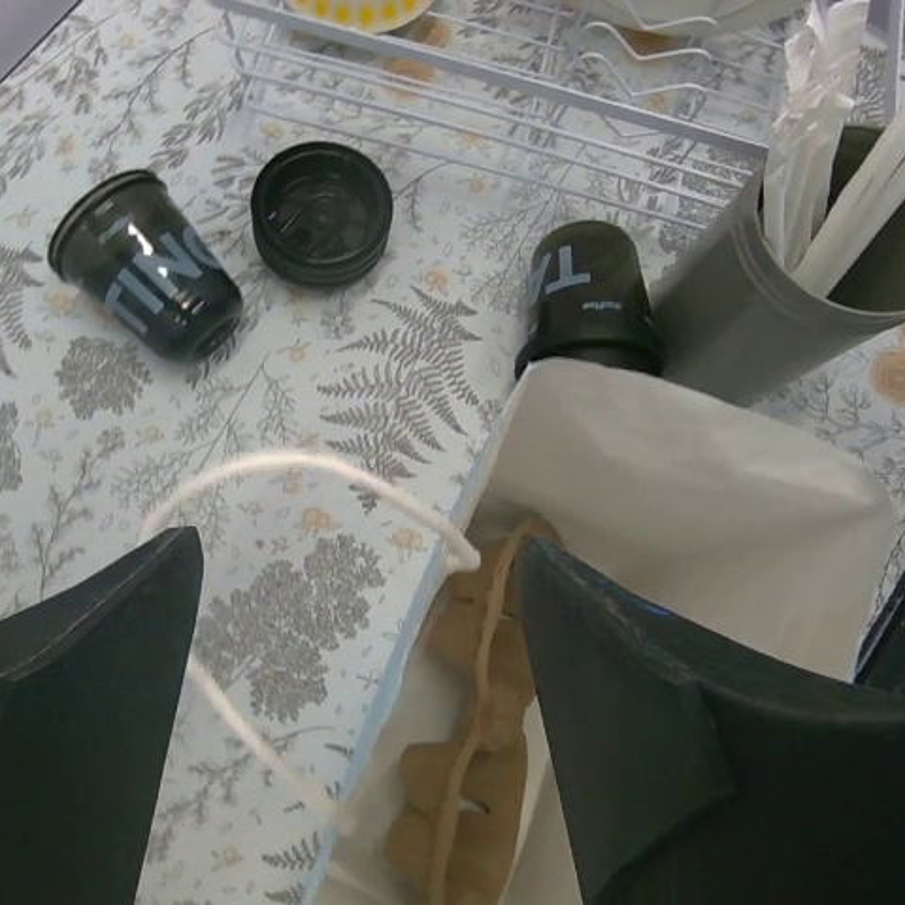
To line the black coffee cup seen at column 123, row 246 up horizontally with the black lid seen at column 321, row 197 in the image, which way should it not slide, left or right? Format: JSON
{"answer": "left"}
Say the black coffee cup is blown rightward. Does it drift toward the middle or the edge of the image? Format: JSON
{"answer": "the middle"}
